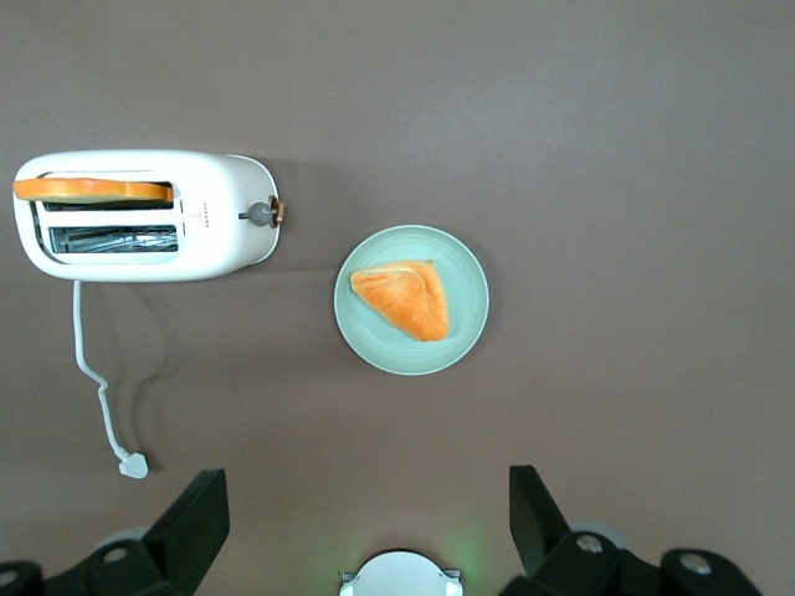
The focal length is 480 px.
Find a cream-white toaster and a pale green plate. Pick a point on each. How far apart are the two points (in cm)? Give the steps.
Cream-white toaster: pixel (216, 222), depth ~ 46.0 cm
Pale green plate: pixel (379, 342), depth ~ 64.5 cm
Gap in the image plane ~ 19.8 cm
Depth gap = 64.5 - 46.0 = 18.5 cm
Distance = sqrt(gap in the image plane**2 + depth gap**2) = sqrt(19.8**2 + 18.5**2) = 27.1 cm
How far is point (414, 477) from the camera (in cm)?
69.6
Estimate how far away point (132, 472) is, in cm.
67.5
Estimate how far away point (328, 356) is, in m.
0.659
